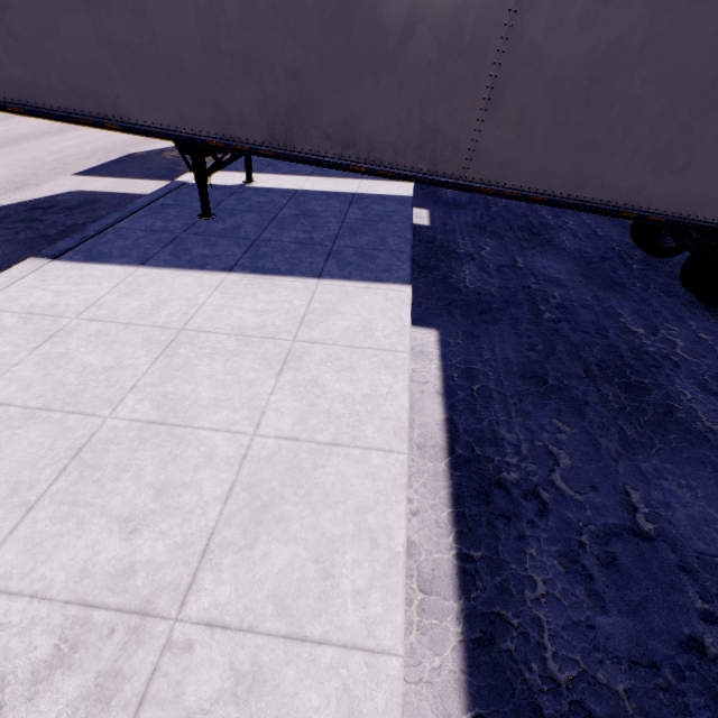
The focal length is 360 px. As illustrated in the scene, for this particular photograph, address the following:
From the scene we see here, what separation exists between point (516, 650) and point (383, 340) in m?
2.73

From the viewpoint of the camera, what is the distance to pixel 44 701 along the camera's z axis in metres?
1.71

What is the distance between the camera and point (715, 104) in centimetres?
451

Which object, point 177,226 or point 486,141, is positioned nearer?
point 486,141

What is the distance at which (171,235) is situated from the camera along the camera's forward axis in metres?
5.83

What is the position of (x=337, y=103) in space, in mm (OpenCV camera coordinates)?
(-303, -3535, 4973)

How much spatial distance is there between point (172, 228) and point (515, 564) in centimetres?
663

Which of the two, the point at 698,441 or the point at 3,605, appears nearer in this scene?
the point at 3,605

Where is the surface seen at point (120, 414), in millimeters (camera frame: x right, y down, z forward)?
(-2005, 467, 3020)

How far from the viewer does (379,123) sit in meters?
5.07

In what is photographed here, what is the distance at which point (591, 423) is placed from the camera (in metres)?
3.96

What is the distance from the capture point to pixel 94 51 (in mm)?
4914

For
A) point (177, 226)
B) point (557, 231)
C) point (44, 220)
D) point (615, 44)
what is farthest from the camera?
point (557, 231)

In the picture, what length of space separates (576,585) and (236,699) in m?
2.42

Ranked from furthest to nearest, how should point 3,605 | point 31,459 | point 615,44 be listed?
1. point 615,44
2. point 31,459
3. point 3,605

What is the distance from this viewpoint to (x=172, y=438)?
286cm

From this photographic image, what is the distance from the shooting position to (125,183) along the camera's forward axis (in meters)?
8.68

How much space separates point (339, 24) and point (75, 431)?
17.6 ft

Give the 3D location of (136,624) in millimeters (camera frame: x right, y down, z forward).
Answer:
(-1205, 1436, 1942)

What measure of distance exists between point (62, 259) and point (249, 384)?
3.96m

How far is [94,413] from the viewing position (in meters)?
3.02

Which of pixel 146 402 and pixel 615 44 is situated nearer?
pixel 146 402

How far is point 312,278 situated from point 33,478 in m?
3.47
